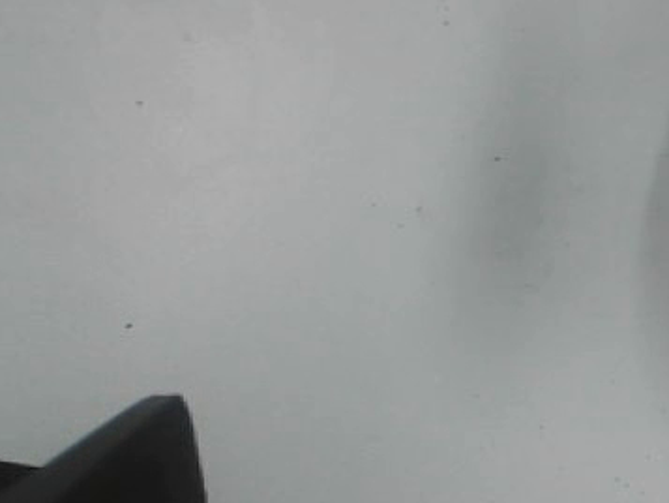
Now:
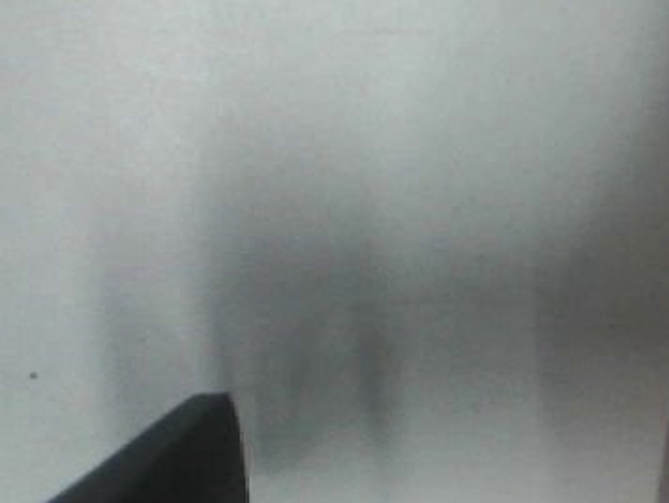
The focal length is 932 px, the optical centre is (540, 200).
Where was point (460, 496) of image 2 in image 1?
out of view
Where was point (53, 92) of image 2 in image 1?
[585, 37]
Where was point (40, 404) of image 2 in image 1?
[528, 182]
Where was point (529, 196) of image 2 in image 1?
out of view
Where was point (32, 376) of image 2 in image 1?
[529, 168]
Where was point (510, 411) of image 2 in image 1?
out of view
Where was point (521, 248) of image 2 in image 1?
out of view
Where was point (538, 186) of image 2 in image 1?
out of view
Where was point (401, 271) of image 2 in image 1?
out of view
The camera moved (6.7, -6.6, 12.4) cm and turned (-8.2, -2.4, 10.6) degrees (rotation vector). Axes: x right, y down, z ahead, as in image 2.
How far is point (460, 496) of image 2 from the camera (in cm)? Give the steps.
Same point in image 1: out of view, so can't triangulate
Estimated depth ≈ 12.8 cm
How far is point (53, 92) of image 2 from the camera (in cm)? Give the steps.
Same point in image 1: (585, 37)
Lens distortion: small
Without the rotation = (585, 37) rotated by (8.2, 2.4, -10.6) degrees = (582, -114)
Shift in x = 582 − 53 = 529 px
Pixels from centre = 582 − 540 = 42 px
Depth = (focal length × move right − pixels from centre × move ahead) ÷ shift = (932 × 6.7 − 42 × 12.4) ÷ 529 = (6244.4 − 520.8) ÷ 529 = 5723.6 ÷ 529 = 10.8 cm
